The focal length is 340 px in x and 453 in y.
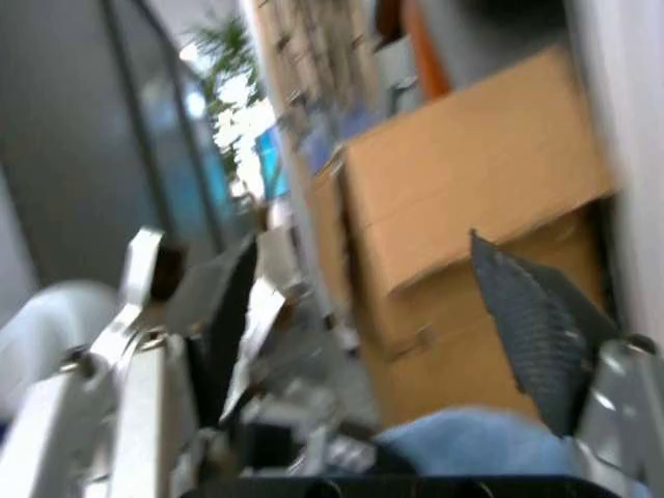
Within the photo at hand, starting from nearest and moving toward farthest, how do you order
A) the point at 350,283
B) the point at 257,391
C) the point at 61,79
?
1. the point at 257,391
2. the point at 350,283
3. the point at 61,79

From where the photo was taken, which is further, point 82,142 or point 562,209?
point 82,142

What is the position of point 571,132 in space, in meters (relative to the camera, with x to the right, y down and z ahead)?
(0.342, -0.126, 0.464)

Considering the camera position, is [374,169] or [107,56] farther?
[107,56]

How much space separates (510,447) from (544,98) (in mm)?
433

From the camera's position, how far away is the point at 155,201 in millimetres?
1145

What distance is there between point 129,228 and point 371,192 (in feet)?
2.43

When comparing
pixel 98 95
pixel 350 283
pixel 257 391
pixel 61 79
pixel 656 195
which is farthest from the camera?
pixel 98 95

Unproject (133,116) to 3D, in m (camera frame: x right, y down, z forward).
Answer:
(-0.644, -0.337, 1.108)

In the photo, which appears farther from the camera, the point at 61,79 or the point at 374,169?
the point at 61,79

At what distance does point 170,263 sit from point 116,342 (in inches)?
2.30

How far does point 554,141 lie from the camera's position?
1.519 ft

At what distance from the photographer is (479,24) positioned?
2.497 feet

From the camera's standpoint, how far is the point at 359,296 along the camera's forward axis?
0.56m

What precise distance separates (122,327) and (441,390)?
0.44 meters

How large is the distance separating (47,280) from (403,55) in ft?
3.30

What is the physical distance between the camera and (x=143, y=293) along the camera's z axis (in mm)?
260

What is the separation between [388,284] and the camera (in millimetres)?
441

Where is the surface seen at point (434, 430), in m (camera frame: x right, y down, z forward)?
(0.074, 0.092, 0.231)

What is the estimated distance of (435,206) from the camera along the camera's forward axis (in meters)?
0.46

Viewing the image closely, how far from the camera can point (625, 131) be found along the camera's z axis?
407mm

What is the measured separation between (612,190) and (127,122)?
1200mm

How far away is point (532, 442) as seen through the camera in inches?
7.27
